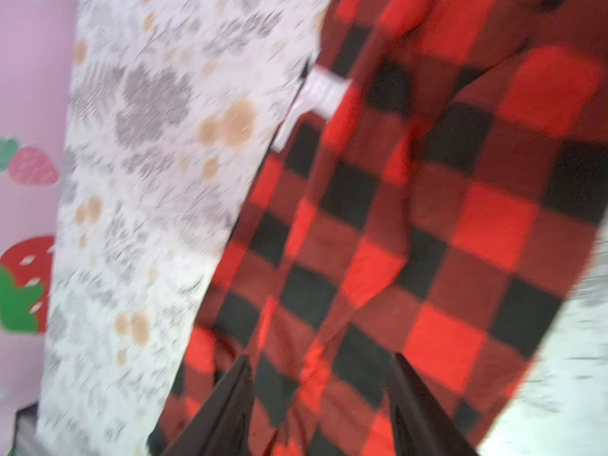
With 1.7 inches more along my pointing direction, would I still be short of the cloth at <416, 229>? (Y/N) Y
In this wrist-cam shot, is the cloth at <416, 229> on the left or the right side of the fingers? Right
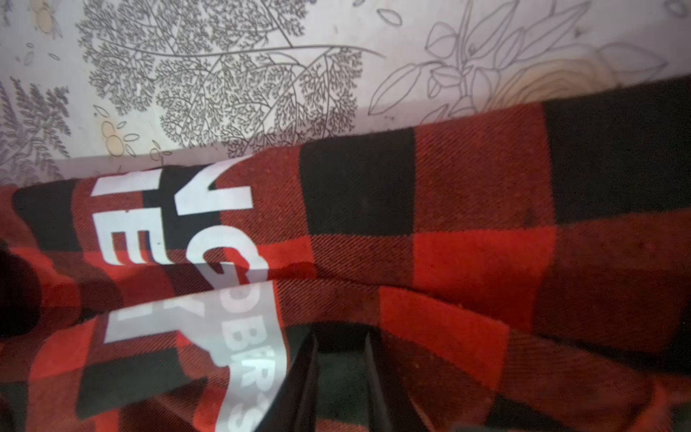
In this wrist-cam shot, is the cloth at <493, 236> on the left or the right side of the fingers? Right
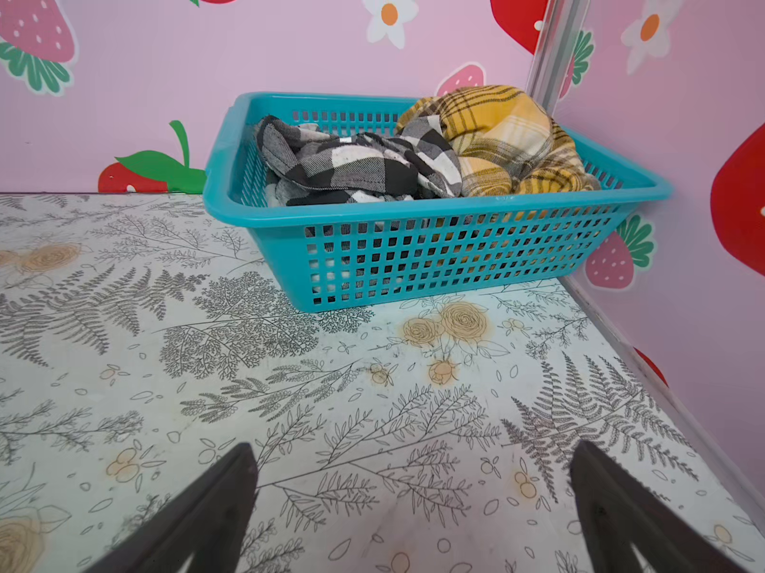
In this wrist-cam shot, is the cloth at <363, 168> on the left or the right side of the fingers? Left
